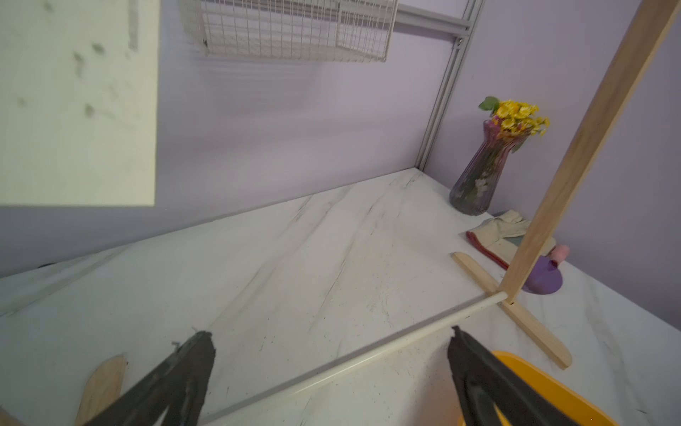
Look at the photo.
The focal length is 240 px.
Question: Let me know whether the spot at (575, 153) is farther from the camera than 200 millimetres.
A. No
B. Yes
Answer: B

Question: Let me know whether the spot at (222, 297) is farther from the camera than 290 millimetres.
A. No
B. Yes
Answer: B

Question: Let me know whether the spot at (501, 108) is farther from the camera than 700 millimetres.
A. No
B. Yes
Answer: A

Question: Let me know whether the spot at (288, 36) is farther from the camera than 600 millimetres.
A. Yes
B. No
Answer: B

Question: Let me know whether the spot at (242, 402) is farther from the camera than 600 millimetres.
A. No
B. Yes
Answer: A

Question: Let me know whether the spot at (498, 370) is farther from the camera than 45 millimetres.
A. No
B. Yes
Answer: B

